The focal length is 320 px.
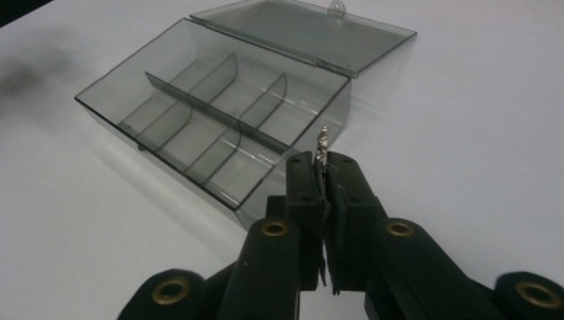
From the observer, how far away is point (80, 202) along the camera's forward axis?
24.9cm

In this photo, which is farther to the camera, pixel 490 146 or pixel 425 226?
pixel 490 146

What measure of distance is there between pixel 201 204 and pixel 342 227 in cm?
17.1

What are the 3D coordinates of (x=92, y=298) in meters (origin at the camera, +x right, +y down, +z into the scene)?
(-0.122, 0.089, 0.203)

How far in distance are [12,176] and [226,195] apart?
0.201 meters

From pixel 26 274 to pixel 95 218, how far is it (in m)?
0.054

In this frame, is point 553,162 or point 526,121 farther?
point 526,121

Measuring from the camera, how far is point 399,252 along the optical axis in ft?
0.205

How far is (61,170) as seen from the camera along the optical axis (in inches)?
10.71

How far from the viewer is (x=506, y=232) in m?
0.184

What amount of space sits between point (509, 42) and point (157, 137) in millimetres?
318

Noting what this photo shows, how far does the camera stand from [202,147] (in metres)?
0.259

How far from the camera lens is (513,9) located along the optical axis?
0.300 metres

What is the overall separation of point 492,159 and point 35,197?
1.150ft

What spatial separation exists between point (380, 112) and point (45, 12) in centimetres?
49.3

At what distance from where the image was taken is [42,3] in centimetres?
54.3

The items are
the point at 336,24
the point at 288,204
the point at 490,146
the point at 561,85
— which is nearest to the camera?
the point at 288,204

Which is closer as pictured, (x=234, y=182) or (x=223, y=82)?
(x=234, y=182)

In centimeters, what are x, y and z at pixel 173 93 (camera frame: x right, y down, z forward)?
(-9.9, -6.0, 29.0)

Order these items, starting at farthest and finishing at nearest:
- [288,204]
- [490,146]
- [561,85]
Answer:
[561,85] → [490,146] → [288,204]

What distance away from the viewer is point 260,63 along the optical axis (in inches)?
10.68

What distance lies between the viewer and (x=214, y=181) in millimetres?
239

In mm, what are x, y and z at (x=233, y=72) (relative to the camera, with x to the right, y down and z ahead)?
(-46, -83, 299)
